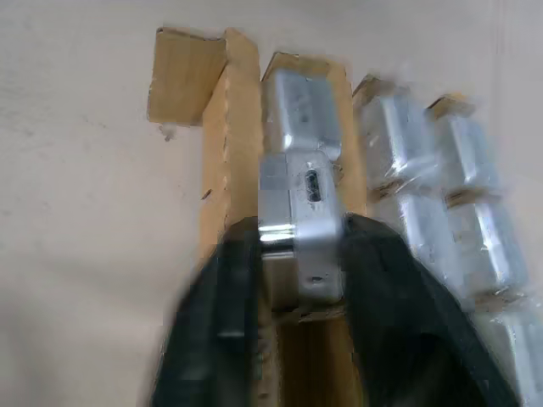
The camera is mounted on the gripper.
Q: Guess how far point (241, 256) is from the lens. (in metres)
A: 0.074 m
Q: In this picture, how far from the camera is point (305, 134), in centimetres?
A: 12.3 cm
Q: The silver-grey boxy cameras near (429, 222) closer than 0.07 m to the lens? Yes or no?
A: no
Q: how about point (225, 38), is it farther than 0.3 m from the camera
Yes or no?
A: no
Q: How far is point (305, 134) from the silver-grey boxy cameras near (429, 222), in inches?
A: 2.3 in
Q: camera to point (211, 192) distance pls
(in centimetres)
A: 13.0 cm
